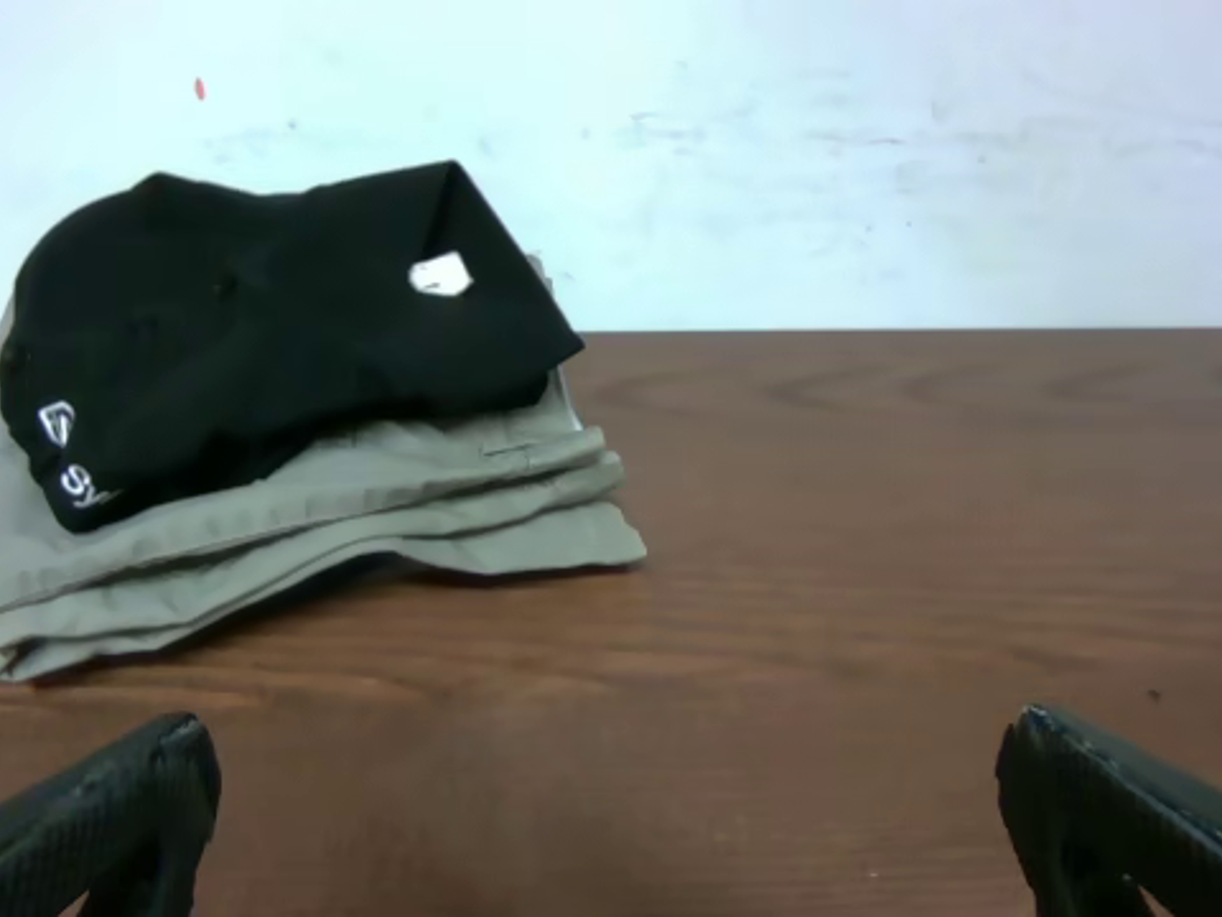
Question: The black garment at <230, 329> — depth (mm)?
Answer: 334 millimetres, roughly.

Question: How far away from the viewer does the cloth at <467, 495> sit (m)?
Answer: 0.356 metres, roughly.

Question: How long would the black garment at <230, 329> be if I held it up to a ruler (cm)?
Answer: It comes to about 23.0 centimetres.

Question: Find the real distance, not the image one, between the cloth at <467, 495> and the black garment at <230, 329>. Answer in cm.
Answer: Just about 11.7 centimetres.

